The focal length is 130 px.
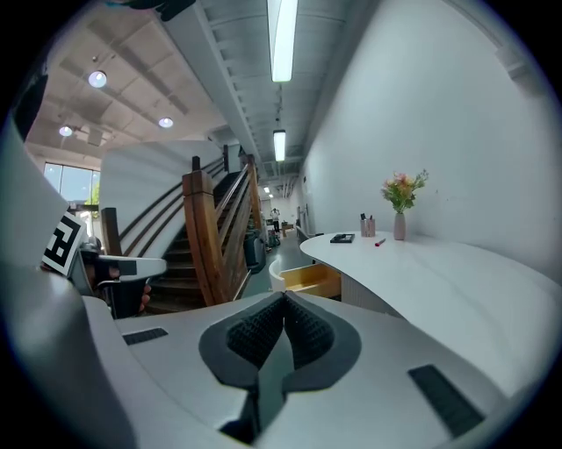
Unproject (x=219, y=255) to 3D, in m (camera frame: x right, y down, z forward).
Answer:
(-0.474, 0.246, 0.911)

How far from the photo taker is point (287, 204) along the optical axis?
467.9cm

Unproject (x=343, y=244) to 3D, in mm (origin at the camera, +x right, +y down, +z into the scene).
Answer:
(305, 112, 644)

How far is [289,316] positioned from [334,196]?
1.82m

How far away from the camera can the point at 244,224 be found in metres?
2.18

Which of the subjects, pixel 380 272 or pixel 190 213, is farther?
pixel 190 213

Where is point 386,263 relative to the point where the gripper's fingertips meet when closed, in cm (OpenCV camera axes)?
(33.9, 8.1, 25.1)

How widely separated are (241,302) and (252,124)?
8.984ft

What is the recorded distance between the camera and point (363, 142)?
91.2 centimetres

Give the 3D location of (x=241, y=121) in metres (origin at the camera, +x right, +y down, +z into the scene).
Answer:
(-0.655, -1.535, 1.679)

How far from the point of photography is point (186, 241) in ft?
6.30

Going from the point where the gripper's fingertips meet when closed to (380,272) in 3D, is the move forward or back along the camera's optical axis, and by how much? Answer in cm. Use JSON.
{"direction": "forward", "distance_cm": 21.2}

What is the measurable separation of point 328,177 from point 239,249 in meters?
1.64

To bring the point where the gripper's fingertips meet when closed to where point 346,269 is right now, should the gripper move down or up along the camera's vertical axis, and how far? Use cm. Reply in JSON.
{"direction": "down", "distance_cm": 9.6}

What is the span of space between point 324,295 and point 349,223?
103.8 cm

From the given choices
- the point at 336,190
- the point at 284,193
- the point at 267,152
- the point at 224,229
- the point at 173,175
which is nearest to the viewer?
the point at 224,229

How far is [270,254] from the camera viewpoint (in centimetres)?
324.2

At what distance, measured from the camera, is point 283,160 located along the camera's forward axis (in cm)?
309.0

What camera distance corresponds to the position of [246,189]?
91.98 inches

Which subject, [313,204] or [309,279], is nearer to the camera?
[309,279]

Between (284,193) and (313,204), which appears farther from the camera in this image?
(284,193)

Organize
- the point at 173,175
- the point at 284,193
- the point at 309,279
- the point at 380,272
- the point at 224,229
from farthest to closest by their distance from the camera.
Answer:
the point at 284,193 > the point at 173,175 > the point at 224,229 > the point at 309,279 > the point at 380,272

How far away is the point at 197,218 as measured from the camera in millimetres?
781

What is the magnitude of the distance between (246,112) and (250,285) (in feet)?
8.80

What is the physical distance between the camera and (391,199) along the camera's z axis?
54.6 cm

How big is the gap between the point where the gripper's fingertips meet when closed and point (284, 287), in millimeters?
455

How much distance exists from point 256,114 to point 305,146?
58.48 inches
